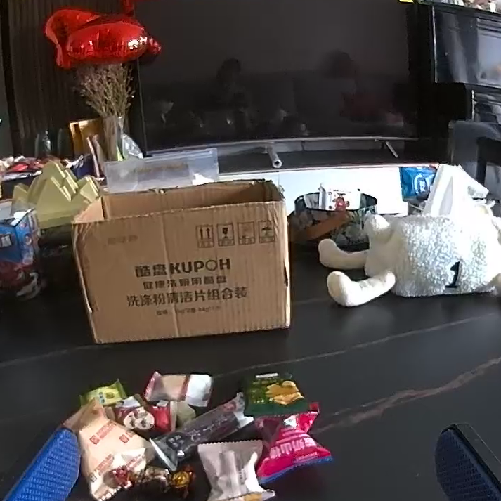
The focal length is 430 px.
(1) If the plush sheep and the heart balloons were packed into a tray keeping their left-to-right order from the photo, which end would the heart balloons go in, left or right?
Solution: left
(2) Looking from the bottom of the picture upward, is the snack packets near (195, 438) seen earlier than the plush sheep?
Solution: yes
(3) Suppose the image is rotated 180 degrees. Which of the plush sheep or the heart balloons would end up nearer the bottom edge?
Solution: the heart balloons
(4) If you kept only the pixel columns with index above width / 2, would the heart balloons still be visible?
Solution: no
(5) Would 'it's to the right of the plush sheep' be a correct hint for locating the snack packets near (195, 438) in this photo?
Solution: no
